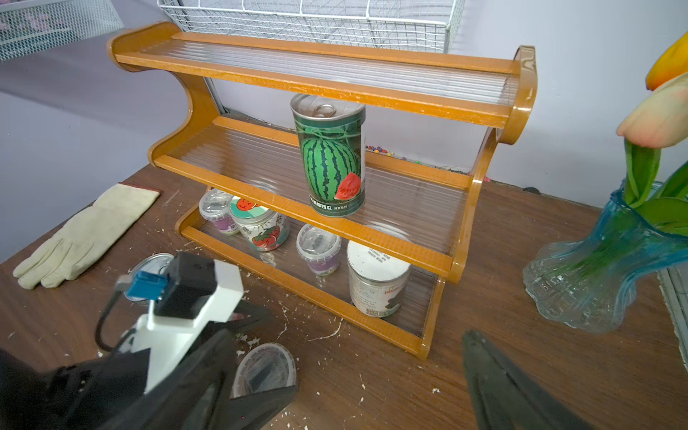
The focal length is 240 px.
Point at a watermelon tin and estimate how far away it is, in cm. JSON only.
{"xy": [328, 120], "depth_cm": 21.3}
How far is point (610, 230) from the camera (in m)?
0.261
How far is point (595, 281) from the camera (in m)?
0.291
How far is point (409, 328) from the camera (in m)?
0.354
